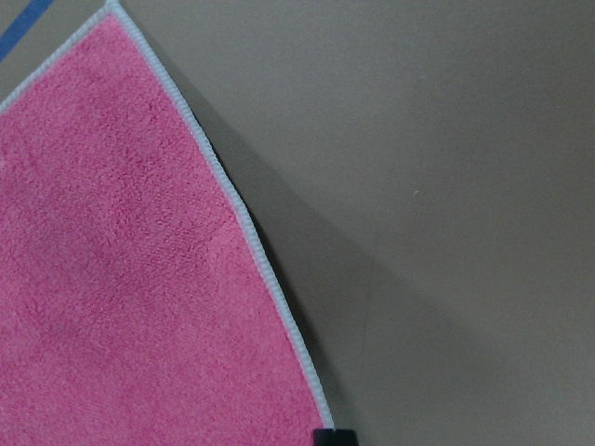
From the camera, how far is the spot at pixel (526, 234)? (Unit: inches) 7.5
Which is at a greater distance from the camera, the spot at pixel (194, 35) or the spot at pixel (583, 201)? spot at pixel (194, 35)
What's the camera's distance to the spot at pixel (187, 24)? (Unit: inches) 8.5
Can you measure the spot at pixel (583, 201) to the spot at pixel (526, 234)? (Unit: inches) 1.1
Let me know the depth of the spot at pixel (485, 212). (Unit: inches) 7.6
